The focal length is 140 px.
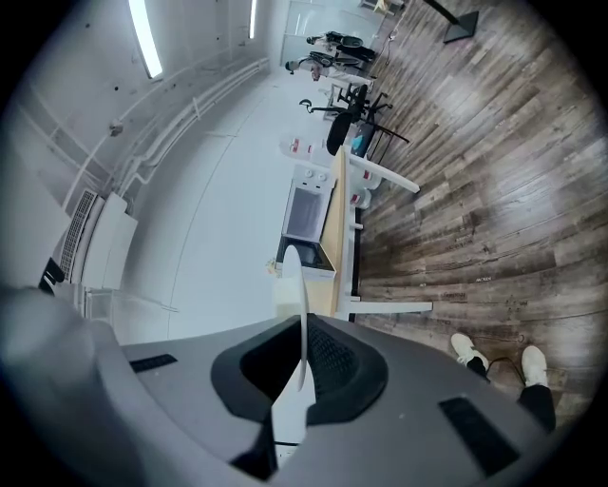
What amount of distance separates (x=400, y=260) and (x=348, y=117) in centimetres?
138.5

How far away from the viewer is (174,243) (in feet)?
4.492

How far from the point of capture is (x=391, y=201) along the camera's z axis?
4.392ft

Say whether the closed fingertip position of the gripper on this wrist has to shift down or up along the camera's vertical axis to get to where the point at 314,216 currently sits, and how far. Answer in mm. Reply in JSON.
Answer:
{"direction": "up", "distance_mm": 230}

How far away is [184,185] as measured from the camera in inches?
59.86

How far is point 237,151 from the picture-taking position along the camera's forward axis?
175.4 cm

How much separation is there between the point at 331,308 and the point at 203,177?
2.145m

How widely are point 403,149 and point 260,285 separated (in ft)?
6.901

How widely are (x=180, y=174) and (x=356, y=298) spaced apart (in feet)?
9.518

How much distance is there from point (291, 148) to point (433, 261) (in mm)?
2012

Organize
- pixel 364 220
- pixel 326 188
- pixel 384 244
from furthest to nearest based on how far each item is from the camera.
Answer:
pixel 364 220, pixel 384 244, pixel 326 188

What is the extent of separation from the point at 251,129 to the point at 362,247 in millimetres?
2491

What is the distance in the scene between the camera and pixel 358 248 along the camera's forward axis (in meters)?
1.800

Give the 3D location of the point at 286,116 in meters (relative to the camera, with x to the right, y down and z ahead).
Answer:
(-0.335, -2.326, 2.081)

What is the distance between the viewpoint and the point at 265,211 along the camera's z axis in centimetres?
165.7

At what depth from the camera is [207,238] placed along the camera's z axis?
1.467m

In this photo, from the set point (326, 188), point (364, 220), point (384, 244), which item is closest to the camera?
point (326, 188)

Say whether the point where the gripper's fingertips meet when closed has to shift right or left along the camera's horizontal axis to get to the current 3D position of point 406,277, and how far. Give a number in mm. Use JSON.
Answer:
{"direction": "right", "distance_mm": 863}

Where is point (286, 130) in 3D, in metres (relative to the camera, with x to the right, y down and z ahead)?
(-0.305, -1.882, 1.995)

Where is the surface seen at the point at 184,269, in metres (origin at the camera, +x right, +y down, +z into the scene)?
(-1.370, 0.285, 1.342)

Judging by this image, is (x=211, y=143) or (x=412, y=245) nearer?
(x=412, y=245)

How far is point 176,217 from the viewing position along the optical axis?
4.692 ft

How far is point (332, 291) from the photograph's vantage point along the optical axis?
0.577 meters

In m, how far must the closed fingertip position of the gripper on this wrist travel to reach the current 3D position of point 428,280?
1.183

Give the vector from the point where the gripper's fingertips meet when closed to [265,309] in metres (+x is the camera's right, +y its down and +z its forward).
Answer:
(-0.416, 0.645, 1.329)

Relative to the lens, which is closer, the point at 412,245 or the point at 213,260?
the point at 412,245

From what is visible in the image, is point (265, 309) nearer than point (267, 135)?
Yes
